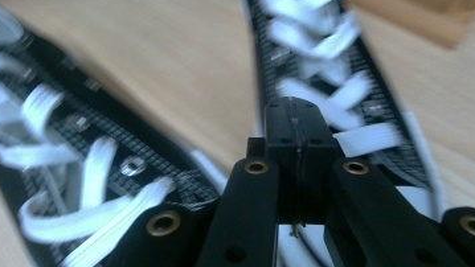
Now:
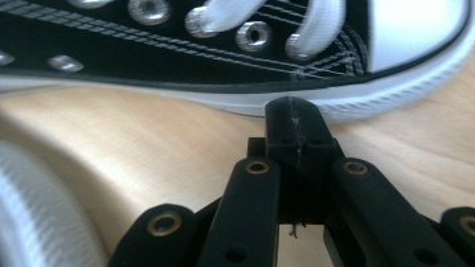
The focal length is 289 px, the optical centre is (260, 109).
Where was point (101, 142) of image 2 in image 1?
hidden
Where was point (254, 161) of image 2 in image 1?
on the gripper
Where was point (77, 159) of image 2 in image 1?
hidden
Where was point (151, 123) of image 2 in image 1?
hidden
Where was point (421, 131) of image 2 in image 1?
out of view
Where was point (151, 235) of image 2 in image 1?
on the gripper
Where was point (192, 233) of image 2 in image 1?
on the gripper
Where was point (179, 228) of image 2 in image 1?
on the gripper
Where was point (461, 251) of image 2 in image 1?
on the gripper
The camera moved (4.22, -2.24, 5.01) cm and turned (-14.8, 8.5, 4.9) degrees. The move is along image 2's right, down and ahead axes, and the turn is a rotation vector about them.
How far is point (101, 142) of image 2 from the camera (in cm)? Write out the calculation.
Match in image 1: hidden, so can't triangulate
Estimated depth ≈ 12.7 cm
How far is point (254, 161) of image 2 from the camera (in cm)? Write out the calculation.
Match in image 1: it moves with the camera, so can't triangulate
Estimated depth ≈ 7.5 cm
